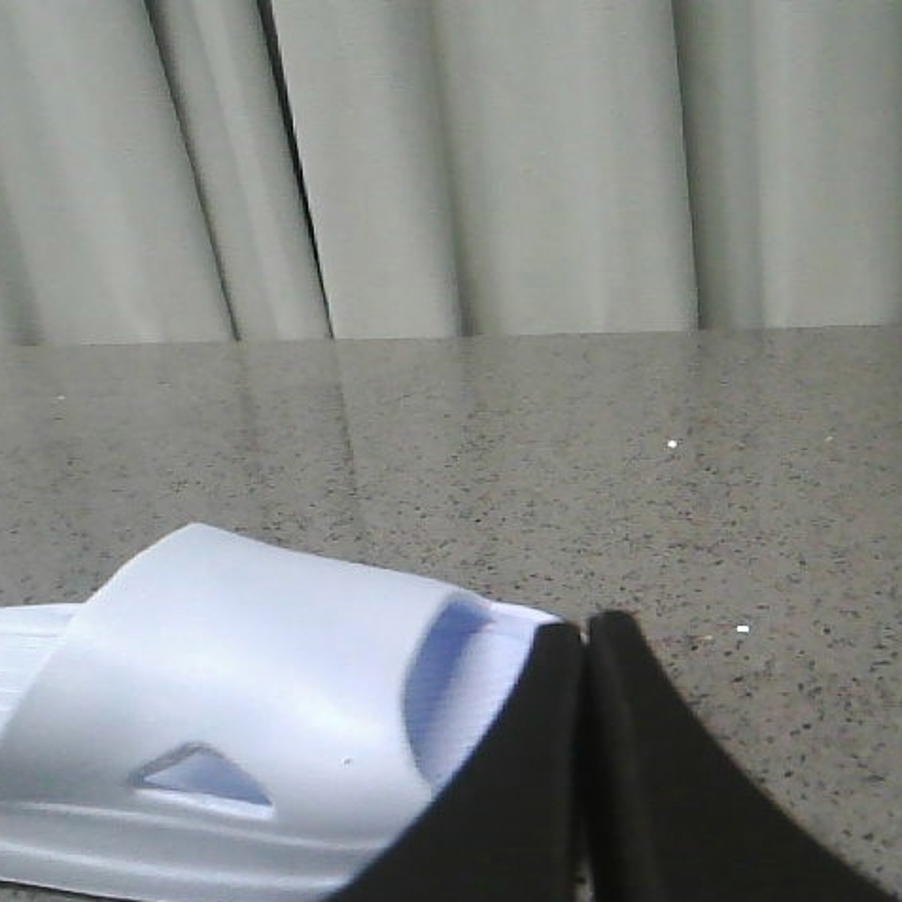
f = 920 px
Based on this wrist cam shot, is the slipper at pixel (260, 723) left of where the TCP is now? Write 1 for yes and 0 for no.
1

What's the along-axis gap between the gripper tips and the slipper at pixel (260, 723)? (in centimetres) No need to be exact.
7 cm

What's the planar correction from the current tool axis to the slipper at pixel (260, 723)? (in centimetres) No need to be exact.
7 cm to the left and 6 cm down

